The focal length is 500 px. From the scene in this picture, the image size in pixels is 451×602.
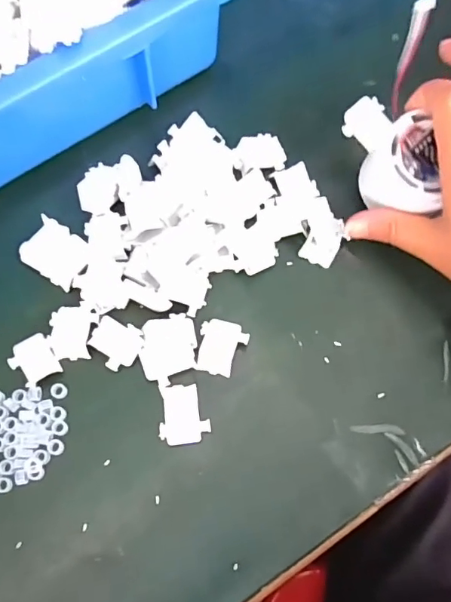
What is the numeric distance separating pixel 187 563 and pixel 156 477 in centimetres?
5.0

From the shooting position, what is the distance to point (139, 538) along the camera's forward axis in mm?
272

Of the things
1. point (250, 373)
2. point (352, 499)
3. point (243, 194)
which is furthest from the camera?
point (243, 194)

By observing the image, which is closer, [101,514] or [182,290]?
[101,514]

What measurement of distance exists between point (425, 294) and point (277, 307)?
96 millimetres

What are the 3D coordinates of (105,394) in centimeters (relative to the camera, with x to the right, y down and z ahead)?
(-7.4, 5.8, 30.0)

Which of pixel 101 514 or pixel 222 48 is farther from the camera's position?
pixel 222 48

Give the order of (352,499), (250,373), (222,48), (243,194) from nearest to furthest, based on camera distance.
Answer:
1. (352,499)
2. (250,373)
3. (243,194)
4. (222,48)

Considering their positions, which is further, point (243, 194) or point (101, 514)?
point (243, 194)

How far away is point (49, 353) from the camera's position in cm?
30.7

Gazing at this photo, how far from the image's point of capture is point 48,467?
28.7cm

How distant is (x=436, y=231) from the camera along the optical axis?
0.29 metres

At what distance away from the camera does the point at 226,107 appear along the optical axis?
0.37 metres

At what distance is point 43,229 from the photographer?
335mm

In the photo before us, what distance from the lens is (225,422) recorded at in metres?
0.29

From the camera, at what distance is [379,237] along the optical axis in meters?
0.32

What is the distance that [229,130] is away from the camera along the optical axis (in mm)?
367

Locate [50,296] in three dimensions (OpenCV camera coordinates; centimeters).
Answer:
(-11.4, -0.2, 32.4)

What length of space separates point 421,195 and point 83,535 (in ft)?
0.91

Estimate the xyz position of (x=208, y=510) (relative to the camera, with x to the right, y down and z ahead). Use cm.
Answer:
(-1.0, 12.1, 27.7)

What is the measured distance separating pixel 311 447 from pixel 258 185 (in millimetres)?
178

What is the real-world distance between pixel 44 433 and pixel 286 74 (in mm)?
300

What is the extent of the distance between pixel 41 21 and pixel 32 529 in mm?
288
